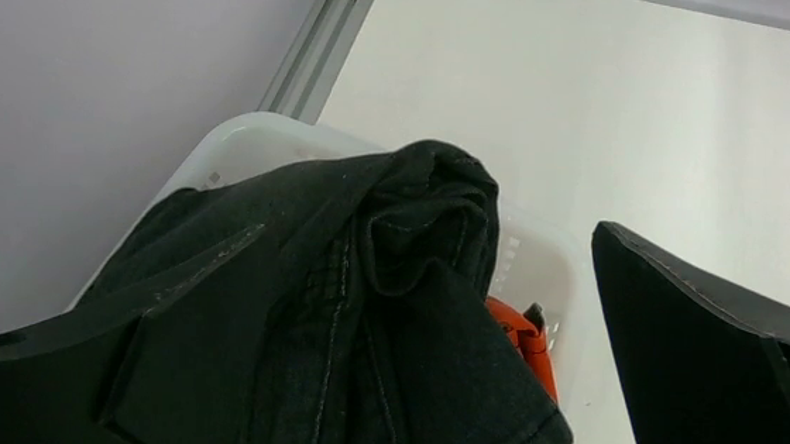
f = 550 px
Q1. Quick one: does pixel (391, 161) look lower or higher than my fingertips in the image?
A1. higher

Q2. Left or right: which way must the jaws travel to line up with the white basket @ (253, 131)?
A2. left

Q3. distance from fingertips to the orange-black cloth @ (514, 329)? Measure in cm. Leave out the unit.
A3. 12.0

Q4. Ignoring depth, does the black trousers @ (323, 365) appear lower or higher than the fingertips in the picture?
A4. lower

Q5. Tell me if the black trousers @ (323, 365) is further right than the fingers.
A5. no

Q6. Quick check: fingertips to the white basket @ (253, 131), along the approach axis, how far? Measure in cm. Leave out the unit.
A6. 17.0

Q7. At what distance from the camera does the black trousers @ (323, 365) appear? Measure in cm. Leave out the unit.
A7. 21.6

